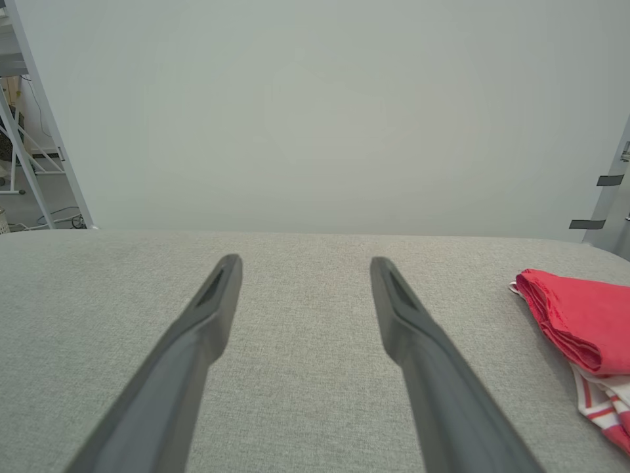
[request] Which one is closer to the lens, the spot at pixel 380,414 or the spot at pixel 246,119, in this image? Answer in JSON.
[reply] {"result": "spot at pixel 380,414"}
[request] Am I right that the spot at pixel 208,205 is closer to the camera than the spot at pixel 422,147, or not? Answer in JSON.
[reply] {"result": false}
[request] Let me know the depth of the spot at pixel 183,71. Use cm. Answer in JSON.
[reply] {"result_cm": 62.3}
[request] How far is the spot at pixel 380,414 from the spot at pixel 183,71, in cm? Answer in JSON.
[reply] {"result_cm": 67.9}
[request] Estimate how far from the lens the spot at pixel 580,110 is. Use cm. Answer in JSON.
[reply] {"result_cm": 57.9}
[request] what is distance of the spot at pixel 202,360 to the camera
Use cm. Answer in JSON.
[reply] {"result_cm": 7.4}
